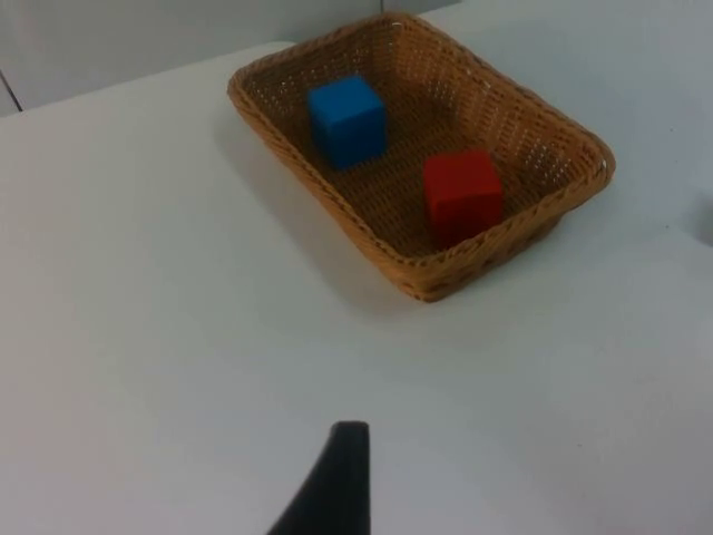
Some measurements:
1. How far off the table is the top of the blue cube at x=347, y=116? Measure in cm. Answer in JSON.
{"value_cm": 6.2}
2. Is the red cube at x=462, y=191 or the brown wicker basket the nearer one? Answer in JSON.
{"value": "red cube"}
